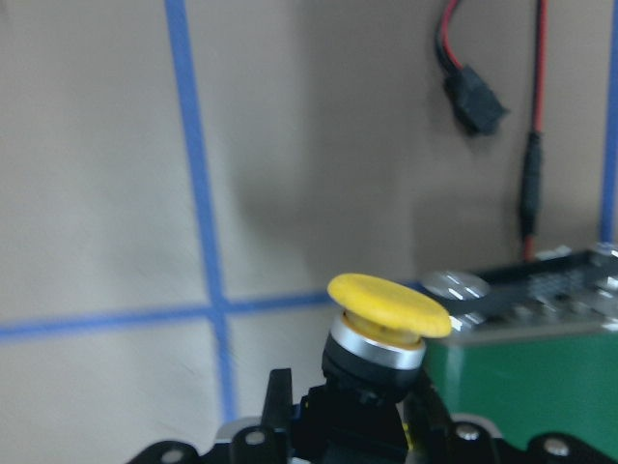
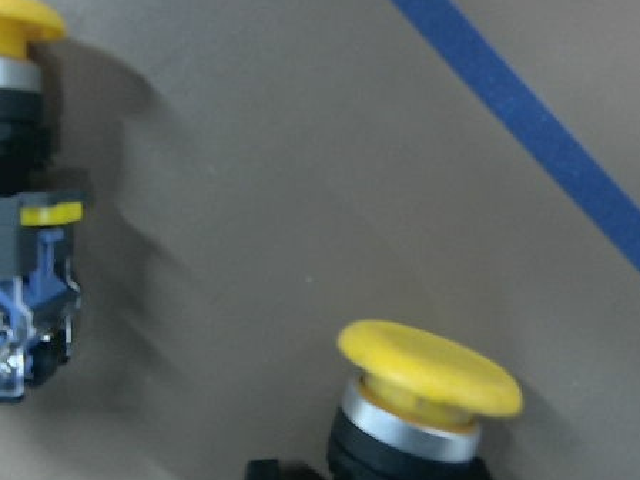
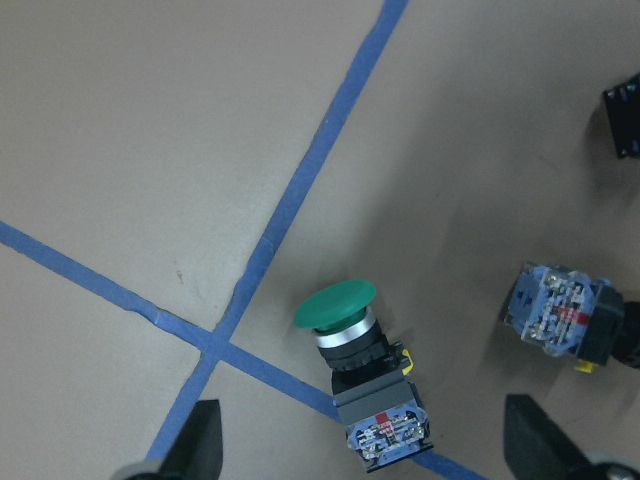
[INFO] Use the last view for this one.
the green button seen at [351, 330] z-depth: 0.195 meters.
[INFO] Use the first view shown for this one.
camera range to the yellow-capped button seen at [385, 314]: 0.134 meters.
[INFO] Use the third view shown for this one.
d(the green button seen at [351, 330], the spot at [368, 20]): 0.139 meters.
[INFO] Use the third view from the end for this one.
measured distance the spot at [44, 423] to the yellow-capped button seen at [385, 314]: 0.247 meters.
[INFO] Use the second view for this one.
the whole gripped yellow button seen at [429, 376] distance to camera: 0.132 meters.
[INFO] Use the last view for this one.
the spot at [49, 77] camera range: 0.217 meters.
